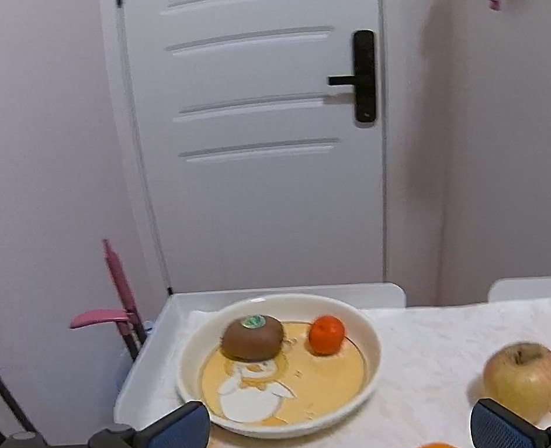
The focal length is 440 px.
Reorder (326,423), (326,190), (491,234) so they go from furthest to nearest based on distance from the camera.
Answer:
(326,190) > (491,234) > (326,423)

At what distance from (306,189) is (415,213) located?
1.138 ft

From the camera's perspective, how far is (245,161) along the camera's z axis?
4.323 feet

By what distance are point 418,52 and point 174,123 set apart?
2.417 ft

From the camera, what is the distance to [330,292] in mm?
477

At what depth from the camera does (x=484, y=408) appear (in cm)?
11.3

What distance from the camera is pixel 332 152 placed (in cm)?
127.9

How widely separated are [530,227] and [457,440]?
1.739ft

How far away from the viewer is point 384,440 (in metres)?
0.311

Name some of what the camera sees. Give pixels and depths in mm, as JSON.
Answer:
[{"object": "table", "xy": [440, 321], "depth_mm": 447}, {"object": "white door", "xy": [251, 93], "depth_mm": 1241}, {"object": "yellow apple", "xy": [521, 381], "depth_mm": 281}, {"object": "brown kiwi", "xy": [251, 339], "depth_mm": 406}, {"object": "small tangerine", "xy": [326, 336], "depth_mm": 406}]

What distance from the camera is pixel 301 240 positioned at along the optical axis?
140.0 centimetres

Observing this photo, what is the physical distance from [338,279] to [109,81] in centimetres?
98.8

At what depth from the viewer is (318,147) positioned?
127.9 centimetres

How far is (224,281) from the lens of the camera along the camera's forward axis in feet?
4.866

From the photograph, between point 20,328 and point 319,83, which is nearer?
point 20,328

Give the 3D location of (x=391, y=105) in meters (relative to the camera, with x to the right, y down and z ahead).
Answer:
(0.322, -0.351, 1.204)

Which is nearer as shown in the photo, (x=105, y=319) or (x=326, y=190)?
(x=105, y=319)

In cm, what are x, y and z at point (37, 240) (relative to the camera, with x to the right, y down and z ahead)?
(-54.3, 1.4, 88.9)
